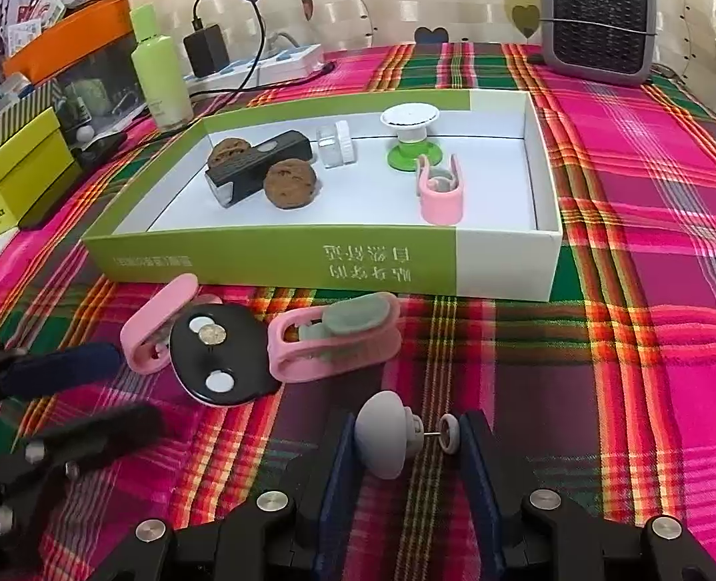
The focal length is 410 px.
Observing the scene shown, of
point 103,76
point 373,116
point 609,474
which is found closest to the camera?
point 609,474

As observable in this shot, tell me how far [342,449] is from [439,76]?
1.229 ft

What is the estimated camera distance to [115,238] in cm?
18.5

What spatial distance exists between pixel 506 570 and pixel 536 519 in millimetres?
13

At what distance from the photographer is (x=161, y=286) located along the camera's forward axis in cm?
20.6

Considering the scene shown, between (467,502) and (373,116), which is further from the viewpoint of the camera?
(373,116)

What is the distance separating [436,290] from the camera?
0.16 meters

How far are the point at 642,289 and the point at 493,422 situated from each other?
91 millimetres

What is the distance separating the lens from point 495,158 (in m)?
0.23

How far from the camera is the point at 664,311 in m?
0.13

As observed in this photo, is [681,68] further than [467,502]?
Yes

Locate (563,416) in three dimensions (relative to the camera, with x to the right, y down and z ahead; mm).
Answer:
(66, 40, 117)

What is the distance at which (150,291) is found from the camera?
0.20 m

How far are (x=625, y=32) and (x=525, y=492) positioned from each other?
411mm

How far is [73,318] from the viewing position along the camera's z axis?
20.8cm

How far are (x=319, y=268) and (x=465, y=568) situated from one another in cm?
12.2

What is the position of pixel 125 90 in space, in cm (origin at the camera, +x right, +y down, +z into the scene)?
(-40.0, -33.9, 55.2)

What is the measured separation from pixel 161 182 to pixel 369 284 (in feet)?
0.60

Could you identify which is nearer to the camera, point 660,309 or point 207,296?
point 660,309

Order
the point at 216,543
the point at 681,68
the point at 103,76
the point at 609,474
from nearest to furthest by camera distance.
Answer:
1. the point at 216,543
2. the point at 609,474
3. the point at 681,68
4. the point at 103,76

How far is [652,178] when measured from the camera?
0.647 feet

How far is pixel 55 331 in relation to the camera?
20.5 centimetres

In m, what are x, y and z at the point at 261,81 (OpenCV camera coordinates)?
(-0.121, -0.253, 0.442)
